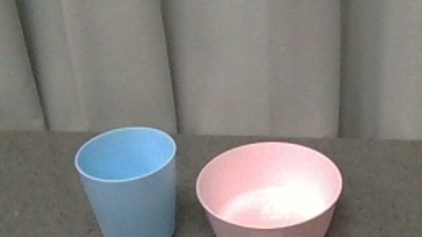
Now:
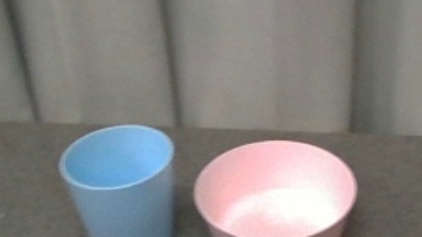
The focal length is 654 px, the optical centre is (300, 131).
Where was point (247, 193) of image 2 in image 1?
[244, 190]
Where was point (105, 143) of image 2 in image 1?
[114, 143]
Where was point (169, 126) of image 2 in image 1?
[171, 131]
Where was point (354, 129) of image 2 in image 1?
[342, 135]
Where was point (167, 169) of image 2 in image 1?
[171, 165]
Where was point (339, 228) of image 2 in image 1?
[328, 218]
